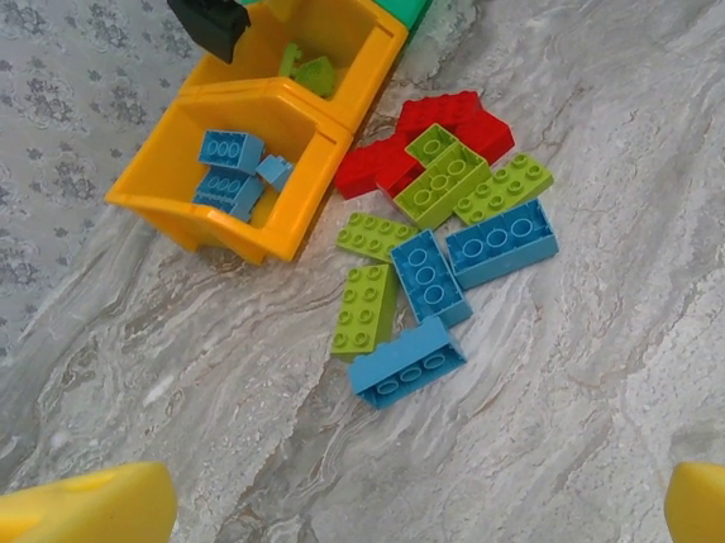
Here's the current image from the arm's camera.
Is the smaller blue lego at <237, 151> within a radius of 80 centimetres around the gripper fingertips? True or false? -> true
Determine how far the end effector tips are from the blue brick at <434, 294>. Tell me briefly. -> The distance from the fingertips to the blue brick at <434, 294> is 22.3 centimetres.
